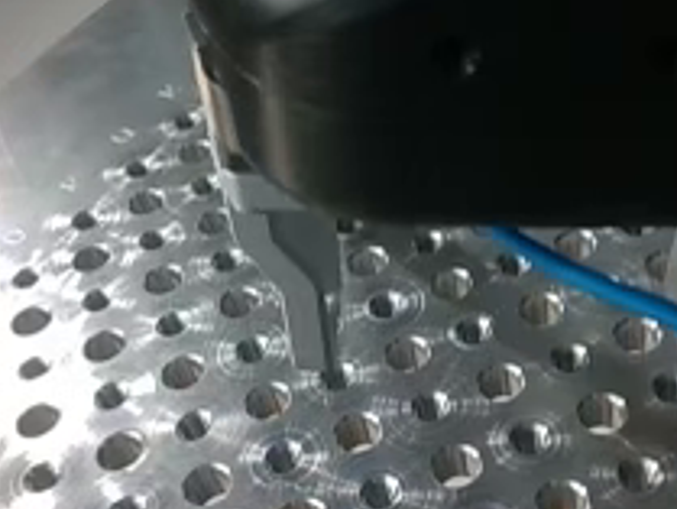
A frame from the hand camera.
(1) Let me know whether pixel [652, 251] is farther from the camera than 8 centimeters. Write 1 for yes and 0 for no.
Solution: 1
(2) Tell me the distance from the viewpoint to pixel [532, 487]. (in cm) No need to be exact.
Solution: 17 centimeters
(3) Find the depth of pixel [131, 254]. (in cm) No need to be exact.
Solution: 23 centimeters
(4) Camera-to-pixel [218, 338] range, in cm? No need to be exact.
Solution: 21 centimeters
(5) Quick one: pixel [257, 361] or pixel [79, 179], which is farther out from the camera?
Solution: Pixel [79, 179]
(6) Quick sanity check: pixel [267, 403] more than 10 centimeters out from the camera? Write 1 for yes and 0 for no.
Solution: 1
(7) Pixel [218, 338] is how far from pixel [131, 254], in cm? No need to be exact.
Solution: 4 centimeters
